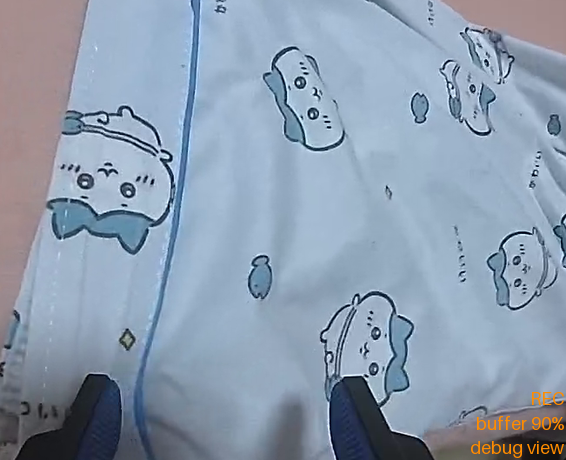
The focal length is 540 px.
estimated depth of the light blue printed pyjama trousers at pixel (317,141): 17.7 cm
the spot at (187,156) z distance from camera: 15.2 cm
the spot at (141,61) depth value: 15.3 cm
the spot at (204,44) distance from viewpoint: 16.4 cm
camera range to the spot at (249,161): 16.2 cm
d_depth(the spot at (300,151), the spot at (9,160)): 3.6 cm
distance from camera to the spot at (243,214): 15.7 cm
